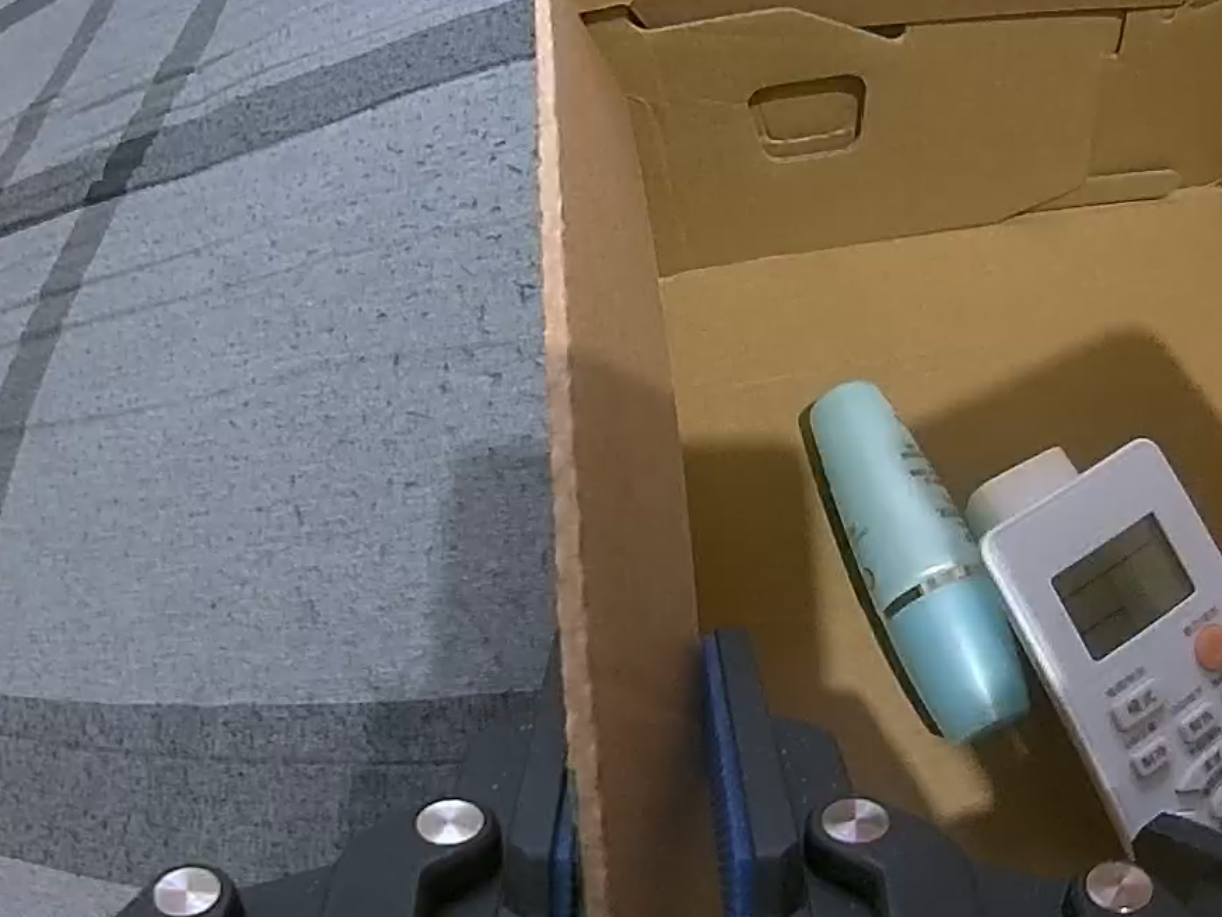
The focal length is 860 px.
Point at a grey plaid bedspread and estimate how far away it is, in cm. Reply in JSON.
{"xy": [125, 305], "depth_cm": 29.9}
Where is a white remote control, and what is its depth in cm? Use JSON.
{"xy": [1145, 613], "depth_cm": 14.4}
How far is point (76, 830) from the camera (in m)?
0.193
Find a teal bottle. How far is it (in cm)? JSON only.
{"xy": [917, 560], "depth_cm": 17.2}
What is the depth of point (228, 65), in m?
0.378
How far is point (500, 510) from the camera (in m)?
0.226
